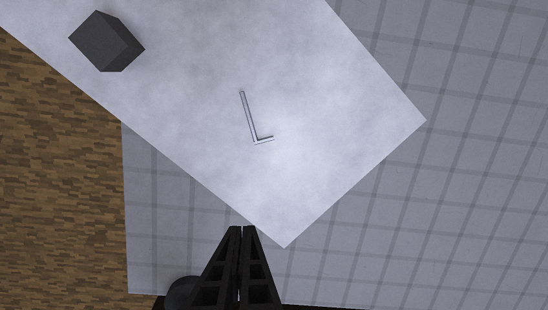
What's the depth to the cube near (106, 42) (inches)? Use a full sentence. The estimated depth of the cube near (106, 42) from the camera is 11.0 inches.
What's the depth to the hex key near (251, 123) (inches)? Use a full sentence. The estimated depth of the hex key near (251, 123) from the camera is 13.9 inches.
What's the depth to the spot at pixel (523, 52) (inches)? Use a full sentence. The estimated depth of the spot at pixel (523, 52) from the camera is 13.7 inches.
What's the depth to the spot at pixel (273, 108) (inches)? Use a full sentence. The estimated depth of the spot at pixel (273, 108) from the camera is 13.9 inches.
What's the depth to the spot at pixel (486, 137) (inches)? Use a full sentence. The estimated depth of the spot at pixel (486, 137) from the camera is 15.1 inches.
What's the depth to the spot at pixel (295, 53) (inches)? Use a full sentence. The estimated depth of the spot at pixel (295, 53) from the camera is 13.1 inches.
